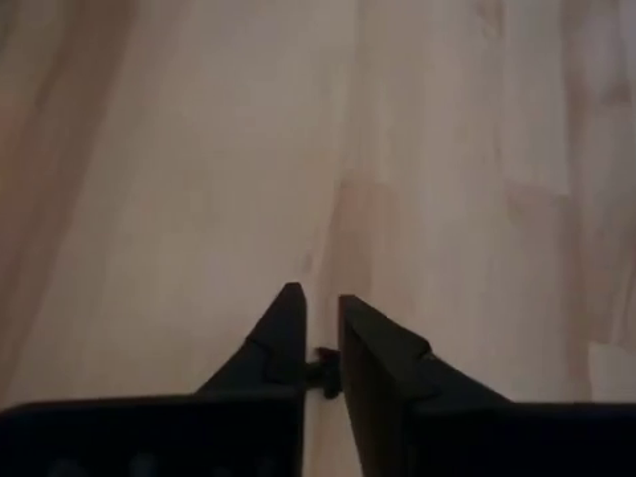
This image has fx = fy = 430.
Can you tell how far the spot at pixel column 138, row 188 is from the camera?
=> Around 18.2 cm.
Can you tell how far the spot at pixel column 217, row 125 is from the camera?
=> Around 20.0 cm.
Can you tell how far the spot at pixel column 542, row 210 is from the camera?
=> Around 23.7 cm.
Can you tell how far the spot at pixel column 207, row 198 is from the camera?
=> Around 18.9 cm.
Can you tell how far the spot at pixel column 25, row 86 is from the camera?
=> Around 18.1 cm.
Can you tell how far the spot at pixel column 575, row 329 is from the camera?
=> Around 22.1 cm.
